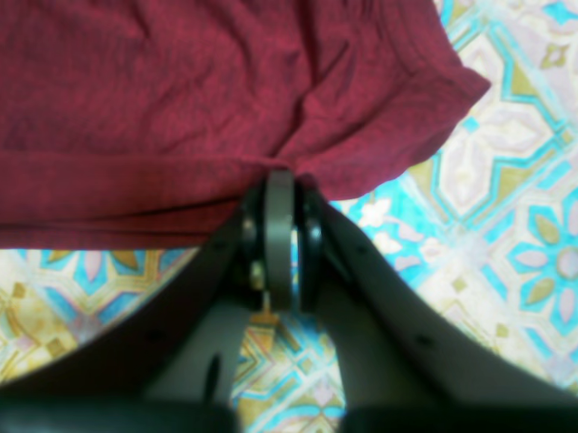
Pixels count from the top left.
[request] Guess how far the spot at pixel (490,118) is from the lens. Roughly is fine. Say it as you would aloud.
[reply] one hundred seventy millimetres
[request] Could you check if the spot at pixel (64,220) is closer to the camera than 70 millimetres? Return a boolean.
[reply] false
[request] Relative to the camera, is the spot at pixel (168,95) nearer than the spot at pixel (232,251)? Return a boolean.
[reply] false
[request] Can you tell if the spot at pixel (287,47) is more than 80 millimetres away from the camera? Return a boolean.
[reply] true
[request] In terms of distance from the camera, does the spot at pixel (205,335) exceed the spot at pixel (64,213)? Return a boolean.
[reply] false
